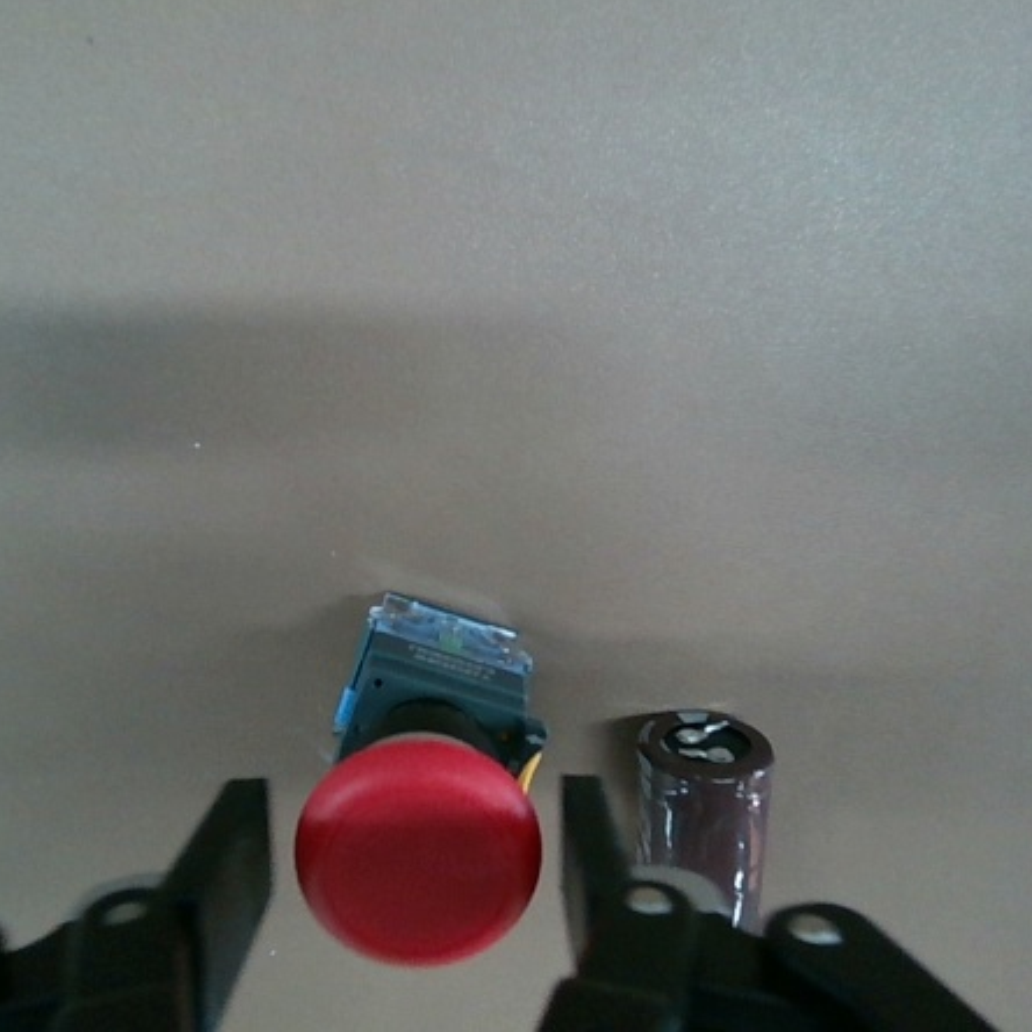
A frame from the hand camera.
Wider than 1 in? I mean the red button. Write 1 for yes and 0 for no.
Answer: 1
